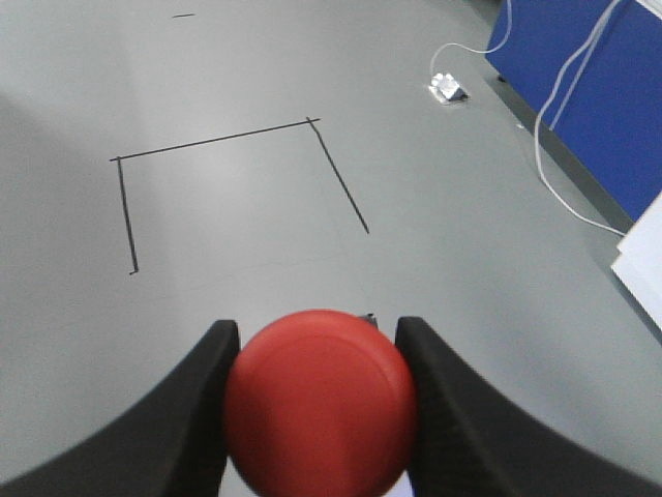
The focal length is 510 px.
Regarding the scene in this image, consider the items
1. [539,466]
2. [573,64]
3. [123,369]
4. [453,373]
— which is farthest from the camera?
[573,64]

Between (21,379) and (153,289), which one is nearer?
(21,379)

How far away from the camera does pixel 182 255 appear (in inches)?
52.43

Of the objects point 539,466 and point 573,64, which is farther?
point 573,64

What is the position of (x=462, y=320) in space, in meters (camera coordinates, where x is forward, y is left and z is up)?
(1.246, -0.349, -0.230)

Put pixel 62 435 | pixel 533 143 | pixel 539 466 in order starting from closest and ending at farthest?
pixel 539 466 < pixel 62 435 < pixel 533 143

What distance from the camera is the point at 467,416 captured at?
0.08m

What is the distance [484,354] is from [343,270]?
39.0 cm

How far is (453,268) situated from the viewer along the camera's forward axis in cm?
133.5

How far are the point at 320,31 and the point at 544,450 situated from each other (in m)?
2.08

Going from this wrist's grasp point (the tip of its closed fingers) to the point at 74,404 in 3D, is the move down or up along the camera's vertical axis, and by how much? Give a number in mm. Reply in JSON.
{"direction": "down", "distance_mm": 349}

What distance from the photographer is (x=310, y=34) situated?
77.77 inches

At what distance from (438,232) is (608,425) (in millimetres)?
587

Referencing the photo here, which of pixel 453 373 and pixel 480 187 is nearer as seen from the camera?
pixel 453 373

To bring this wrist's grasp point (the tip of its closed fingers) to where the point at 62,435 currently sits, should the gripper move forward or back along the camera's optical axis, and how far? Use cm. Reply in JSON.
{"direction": "forward", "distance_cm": 93.1}

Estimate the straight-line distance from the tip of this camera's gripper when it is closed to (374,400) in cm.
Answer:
1.9

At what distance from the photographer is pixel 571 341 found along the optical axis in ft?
4.00

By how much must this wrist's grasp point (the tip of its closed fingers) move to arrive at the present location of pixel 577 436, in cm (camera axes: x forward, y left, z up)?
(96.8, -54.6, -41.5)

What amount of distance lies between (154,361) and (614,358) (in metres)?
1.06

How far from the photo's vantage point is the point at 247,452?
106 mm

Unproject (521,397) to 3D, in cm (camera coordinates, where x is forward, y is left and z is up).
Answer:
(113.7, -44.7, -37.8)

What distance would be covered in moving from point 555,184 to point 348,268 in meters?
0.70

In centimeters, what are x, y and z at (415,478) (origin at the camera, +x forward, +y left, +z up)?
(9.8, -1.8, -4.8)

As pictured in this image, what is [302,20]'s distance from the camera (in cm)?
203.8

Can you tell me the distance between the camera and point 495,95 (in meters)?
1.78

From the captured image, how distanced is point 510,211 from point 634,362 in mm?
484

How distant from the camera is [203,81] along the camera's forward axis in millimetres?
1783
